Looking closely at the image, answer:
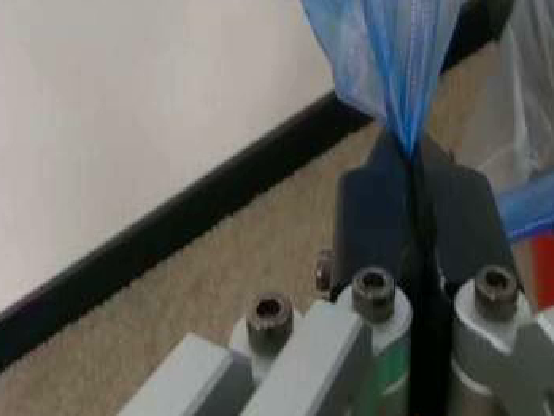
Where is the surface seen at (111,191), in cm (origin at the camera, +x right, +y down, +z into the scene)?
(-16.3, -1.4, 55.7)

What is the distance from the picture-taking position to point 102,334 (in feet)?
1.914

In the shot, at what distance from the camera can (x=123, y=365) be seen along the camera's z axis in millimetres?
549

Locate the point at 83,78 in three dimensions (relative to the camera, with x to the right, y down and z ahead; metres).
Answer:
(-0.174, -0.090, 0.501)

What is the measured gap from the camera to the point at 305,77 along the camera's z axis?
544 mm

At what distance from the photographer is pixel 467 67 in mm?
569

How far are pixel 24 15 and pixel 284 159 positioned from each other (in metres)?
0.261

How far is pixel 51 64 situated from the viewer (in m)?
0.490

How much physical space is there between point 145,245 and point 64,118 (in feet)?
0.430

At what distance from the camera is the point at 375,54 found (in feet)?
0.364

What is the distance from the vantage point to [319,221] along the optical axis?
1.748 ft

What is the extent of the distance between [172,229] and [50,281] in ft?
0.428

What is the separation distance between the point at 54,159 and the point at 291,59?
9.39 inches

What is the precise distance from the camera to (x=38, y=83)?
1.625ft

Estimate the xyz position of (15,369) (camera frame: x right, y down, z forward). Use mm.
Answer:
(-276, 128, 615)

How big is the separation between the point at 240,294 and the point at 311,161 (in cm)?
13.7

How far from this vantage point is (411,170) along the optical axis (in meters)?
0.108

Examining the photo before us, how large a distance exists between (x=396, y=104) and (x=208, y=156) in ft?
1.517
